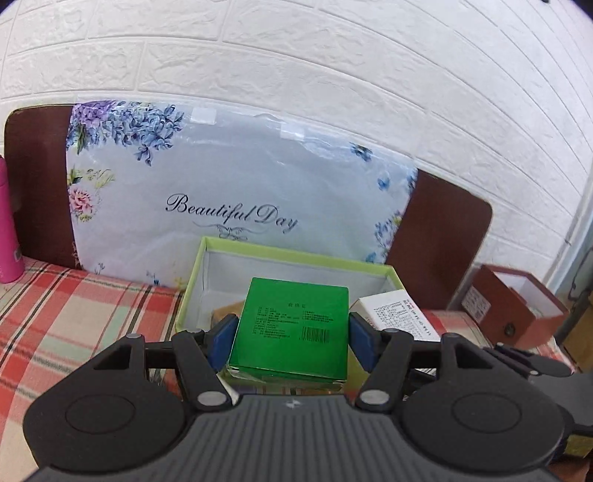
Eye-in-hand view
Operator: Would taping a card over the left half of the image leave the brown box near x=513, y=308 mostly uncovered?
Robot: Yes
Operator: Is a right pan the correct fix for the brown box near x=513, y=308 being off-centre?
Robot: Yes
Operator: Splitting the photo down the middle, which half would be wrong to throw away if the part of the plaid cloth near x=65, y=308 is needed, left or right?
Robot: Left
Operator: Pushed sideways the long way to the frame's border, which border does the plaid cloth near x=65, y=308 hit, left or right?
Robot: Right
